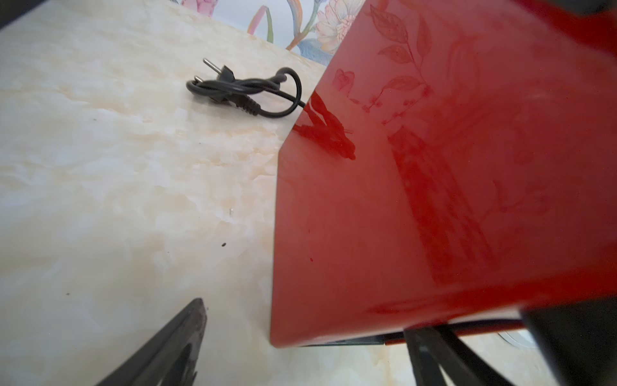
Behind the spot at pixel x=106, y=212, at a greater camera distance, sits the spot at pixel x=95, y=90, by 47 millimetres.
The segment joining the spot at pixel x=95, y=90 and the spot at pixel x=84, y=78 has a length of 17 millimetres.
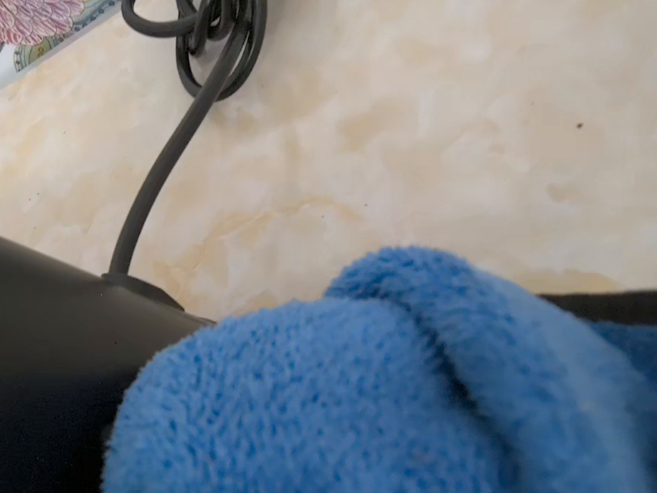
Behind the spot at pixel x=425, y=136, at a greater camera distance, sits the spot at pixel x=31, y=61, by 123 millimetres.
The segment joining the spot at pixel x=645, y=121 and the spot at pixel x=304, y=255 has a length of 110 millimetres.
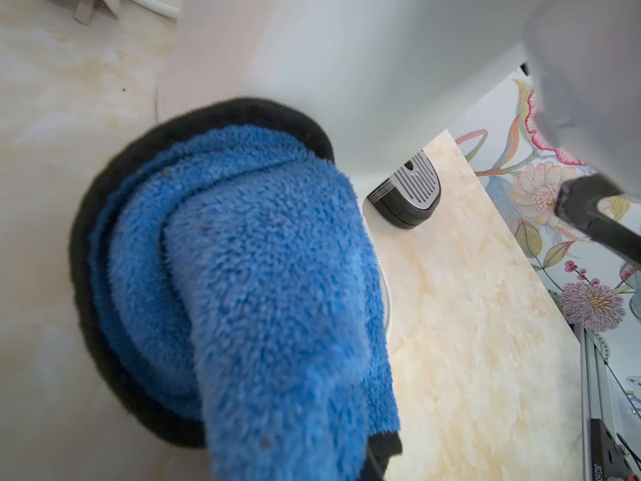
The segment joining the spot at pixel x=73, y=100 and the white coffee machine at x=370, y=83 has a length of 146 millimetres.
